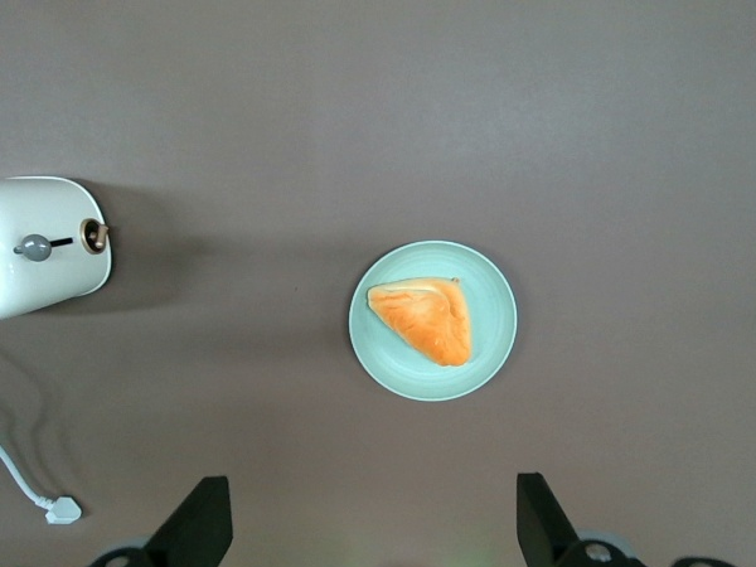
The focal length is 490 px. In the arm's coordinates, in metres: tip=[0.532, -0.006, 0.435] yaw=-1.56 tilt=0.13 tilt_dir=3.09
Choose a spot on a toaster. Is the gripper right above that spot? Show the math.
Toaster: pixel (51, 246)
Where the gripper would land: (404, 256)
Offset right in the image ~ -0.315 m
Offset up in the image ~ 0.038 m
Image right, in the arm's axes = (cos(yaw), sin(yaw)) = (cos(-1.56), sin(-1.56)) = (0.011, -1.000)
Image up, in the arm's axes = (-sin(yaw), cos(yaw)) = (1.000, 0.011)
Move = offset right * image right + offset up * image up = -0.315 * (0.011, -1.000) + 0.038 * (1.000, 0.011) = (0.035, 0.315) m
Goal = tip + move = (0.532, -0.006) + (0.035, 0.315) = (0.567, 0.309) m
Distance to move = sqrt(0.035**2 + 0.315**2) = 0.317 m
Lined up (within 0.02 m)? 0.317 >= 0.02, so no
